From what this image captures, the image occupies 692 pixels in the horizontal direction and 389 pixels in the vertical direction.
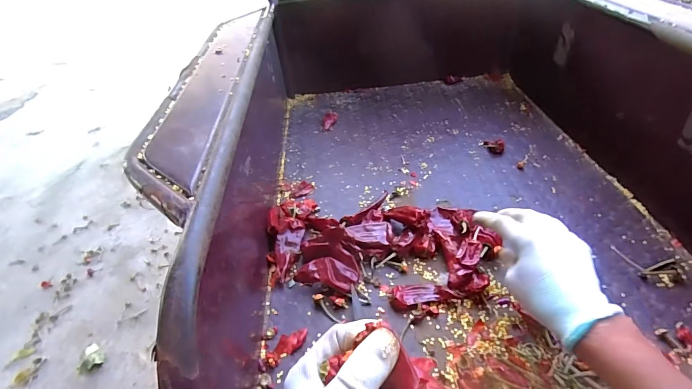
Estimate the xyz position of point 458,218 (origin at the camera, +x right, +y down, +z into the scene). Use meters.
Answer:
(0.147, 0.032, 0.482)

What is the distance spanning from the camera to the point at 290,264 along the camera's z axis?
0.495m

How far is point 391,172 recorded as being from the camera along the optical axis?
0.639 meters

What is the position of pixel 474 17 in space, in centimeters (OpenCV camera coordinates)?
(29.0, -40.1, 83.0)

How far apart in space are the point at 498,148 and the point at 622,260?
263mm

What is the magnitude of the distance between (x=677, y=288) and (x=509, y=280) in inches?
9.51

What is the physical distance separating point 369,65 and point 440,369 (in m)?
0.734

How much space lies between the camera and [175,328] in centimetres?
20.5

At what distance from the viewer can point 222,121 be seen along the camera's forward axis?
361 mm

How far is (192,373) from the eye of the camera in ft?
0.676

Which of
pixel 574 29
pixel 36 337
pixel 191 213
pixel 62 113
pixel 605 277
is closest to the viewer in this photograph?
pixel 191 213

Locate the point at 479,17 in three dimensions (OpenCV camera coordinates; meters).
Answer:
(0.301, -0.399, 0.825)

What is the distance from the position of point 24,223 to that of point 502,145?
1.494m

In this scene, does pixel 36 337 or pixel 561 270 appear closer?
pixel 561 270

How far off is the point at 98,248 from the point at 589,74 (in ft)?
4.282

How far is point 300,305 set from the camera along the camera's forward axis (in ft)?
1.492

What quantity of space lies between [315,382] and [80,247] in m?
1.174

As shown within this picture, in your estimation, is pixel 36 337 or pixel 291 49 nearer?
pixel 291 49

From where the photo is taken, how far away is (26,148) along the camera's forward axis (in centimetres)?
146.4

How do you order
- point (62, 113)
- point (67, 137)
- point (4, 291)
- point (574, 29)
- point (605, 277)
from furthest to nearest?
1. point (62, 113)
2. point (67, 137)
3. point (4, 291)
4. point (574, 29)
5. point (605, 277)

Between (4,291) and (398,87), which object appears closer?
(398,87)

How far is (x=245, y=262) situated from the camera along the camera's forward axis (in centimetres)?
50.7

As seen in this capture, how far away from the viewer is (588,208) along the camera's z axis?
21.00 inches
